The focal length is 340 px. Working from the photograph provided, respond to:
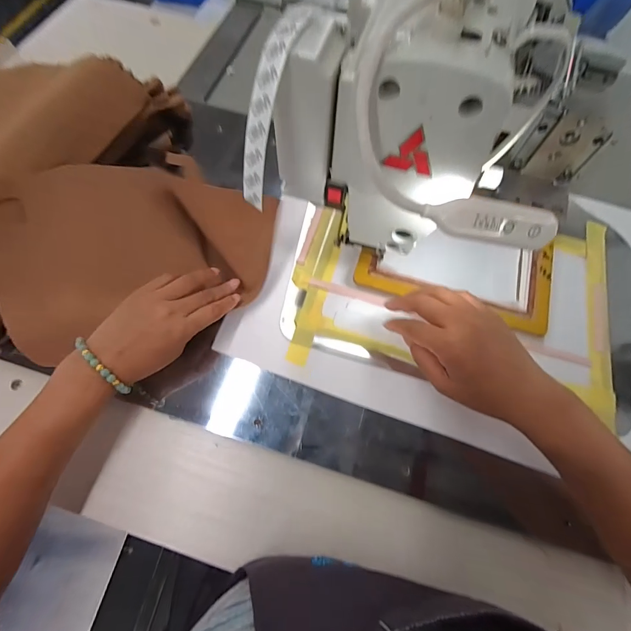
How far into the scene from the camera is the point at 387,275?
16.18 inches

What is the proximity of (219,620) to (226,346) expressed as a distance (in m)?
0.235

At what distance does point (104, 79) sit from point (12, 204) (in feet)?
0.647

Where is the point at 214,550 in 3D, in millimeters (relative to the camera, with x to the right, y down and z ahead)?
(-97, 226, 323)

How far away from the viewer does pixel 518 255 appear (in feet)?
1.482

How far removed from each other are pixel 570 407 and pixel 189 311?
345mm

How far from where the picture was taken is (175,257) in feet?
1.350

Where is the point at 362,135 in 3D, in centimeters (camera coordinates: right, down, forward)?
(3.3, -12.4, 23.6)

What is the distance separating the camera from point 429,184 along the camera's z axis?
252 millimetres

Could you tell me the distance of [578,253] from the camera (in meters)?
0.457

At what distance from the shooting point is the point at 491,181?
31.5 cm

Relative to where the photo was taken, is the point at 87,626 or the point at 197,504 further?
the point at 87,626

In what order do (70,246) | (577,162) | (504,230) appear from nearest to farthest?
(504,230) < (70,246) < (577,162)

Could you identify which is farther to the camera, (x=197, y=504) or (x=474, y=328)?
(x=197, y=504)

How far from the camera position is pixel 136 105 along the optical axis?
0.449m

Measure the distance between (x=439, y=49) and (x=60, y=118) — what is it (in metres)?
0.433

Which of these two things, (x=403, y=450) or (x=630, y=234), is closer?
(x=403, y=450)

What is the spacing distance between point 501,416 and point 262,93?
0.302 m

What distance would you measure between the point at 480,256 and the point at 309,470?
341 millimetres

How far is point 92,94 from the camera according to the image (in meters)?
0.423

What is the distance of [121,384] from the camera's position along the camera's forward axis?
1.036 feet

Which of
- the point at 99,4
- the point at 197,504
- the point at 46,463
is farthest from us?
the point at 99,4

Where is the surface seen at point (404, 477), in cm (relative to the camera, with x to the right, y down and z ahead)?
(9.1, 16.5, 34.4)
